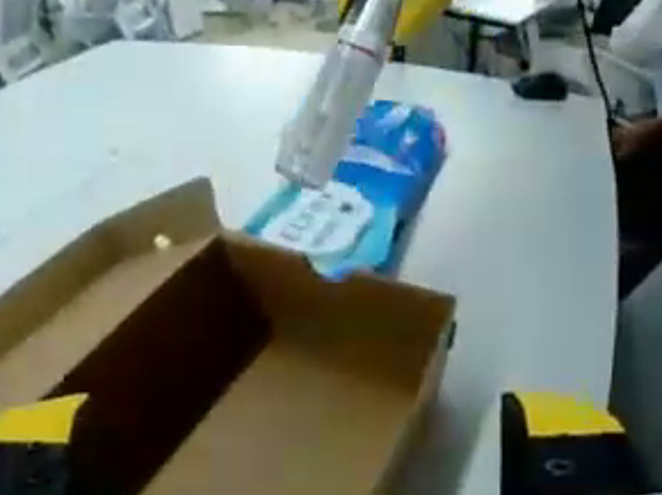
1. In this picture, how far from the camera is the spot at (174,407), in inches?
Roughly 11.1 inches from the viewpoint.
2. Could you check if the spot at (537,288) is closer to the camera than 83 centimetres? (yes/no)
Yes.
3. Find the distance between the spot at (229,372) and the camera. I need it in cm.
It's roughly 31.5 centimetres from the lens.
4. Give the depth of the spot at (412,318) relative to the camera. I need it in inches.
10.5 inches, roughly.
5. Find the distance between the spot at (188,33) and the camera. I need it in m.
The depth is 3.912 metres.
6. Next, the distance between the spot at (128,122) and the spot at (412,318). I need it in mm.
Close to 573 millimetres.
